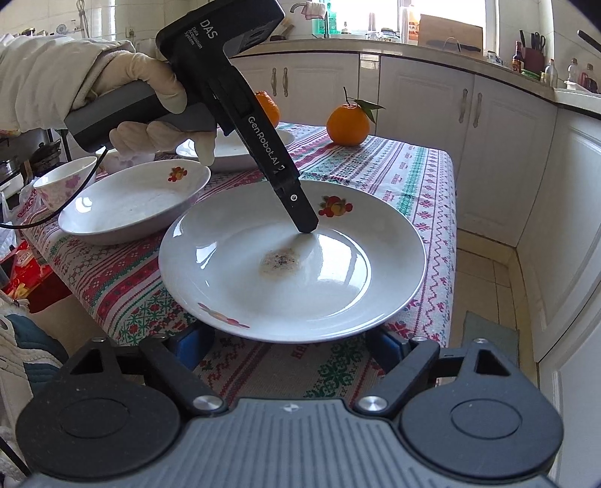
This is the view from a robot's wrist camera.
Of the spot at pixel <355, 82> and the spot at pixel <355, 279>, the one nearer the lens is the spot at pixel <355, 279>.
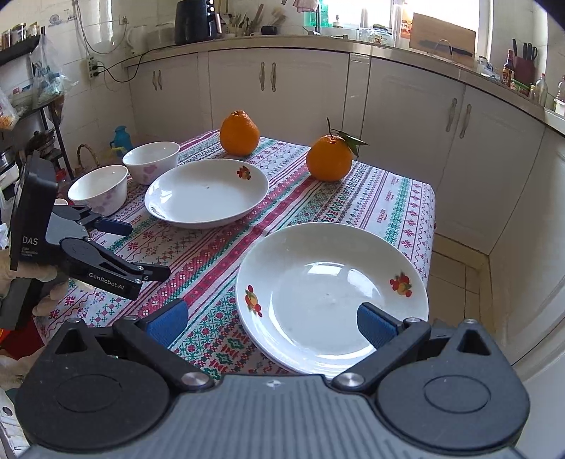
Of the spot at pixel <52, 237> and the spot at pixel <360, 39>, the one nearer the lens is the spot at pixel <52, 237>.
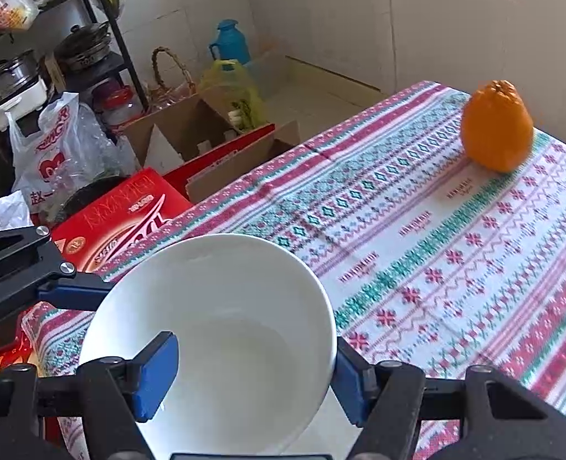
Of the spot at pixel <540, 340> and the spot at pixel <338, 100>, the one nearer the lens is the spot at pixel <540, 340>.
